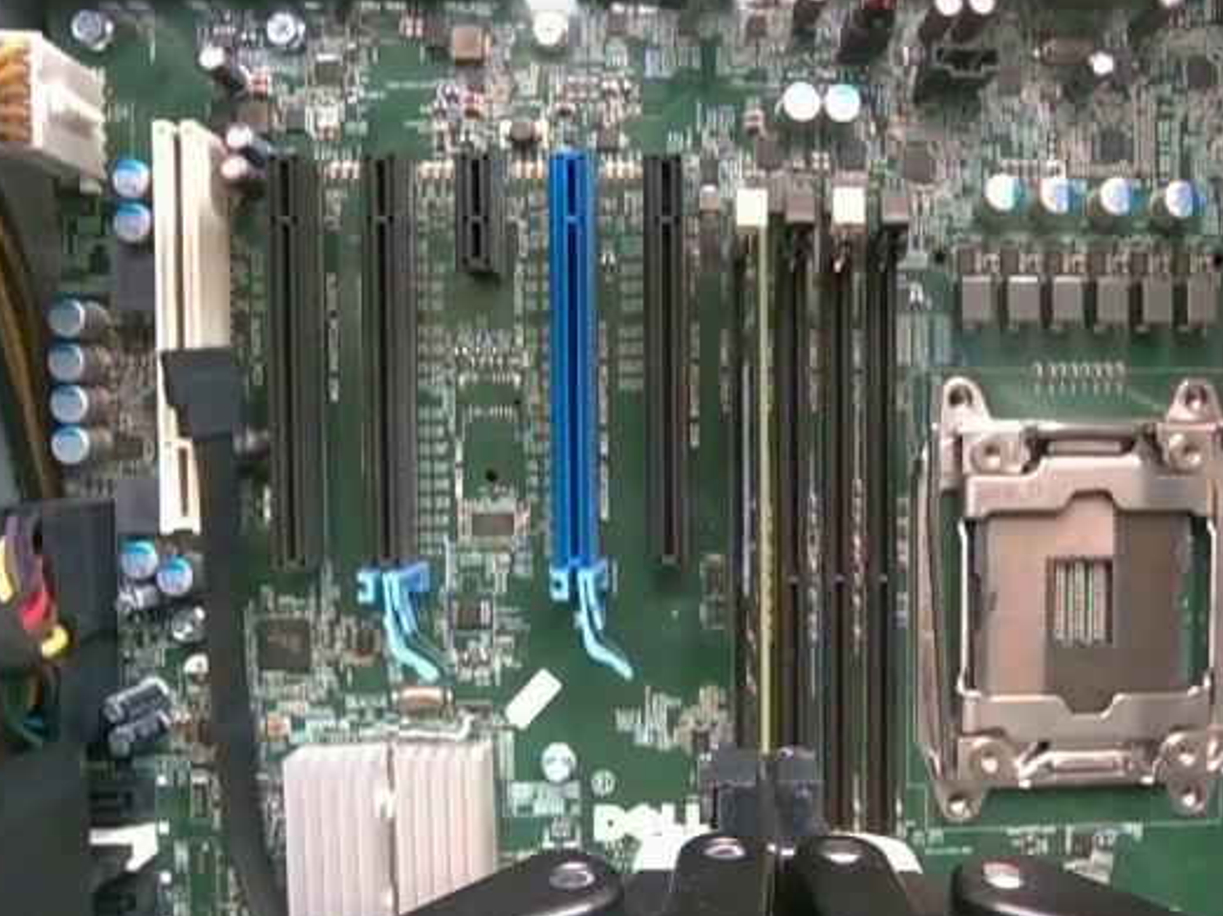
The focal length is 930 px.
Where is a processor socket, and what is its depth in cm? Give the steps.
Location: (1090, 658)
Edge pixels: (1076, 426), (1081, 786)
Span in pixels = √((1081 - 1076)² + (786 - 426)²) = 360 px
Real span ≈ 8.3 cm
Distance = focal length × real span / span in pixels = 930 × 8.3 / 360 = 21.4 cm
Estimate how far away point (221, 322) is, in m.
0.201
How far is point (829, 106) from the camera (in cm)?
20.2
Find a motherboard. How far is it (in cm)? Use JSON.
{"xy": [522, 301], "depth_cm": 20.8}
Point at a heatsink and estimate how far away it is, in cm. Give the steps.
Location: (393, 830)
Edge pixels: (287, 847), (496, 835)
Span in pixels = √((496 - 287)² + (847 - 835)²) = 209 px
Real span ≈ 4.5 cm
Distance = focal length × real span / span in pixels = 930 × 4.5 / 209 = 20.0 cm
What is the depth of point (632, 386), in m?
0.210
